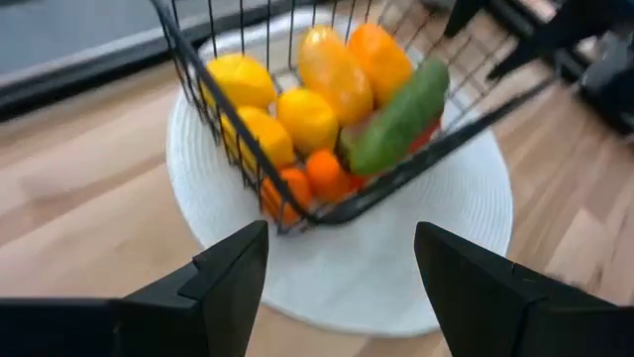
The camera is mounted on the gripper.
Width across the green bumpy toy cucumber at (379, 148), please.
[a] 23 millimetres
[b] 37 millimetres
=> [b] 37 millimetres
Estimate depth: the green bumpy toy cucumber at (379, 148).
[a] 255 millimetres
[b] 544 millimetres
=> [a] 255 millimetres
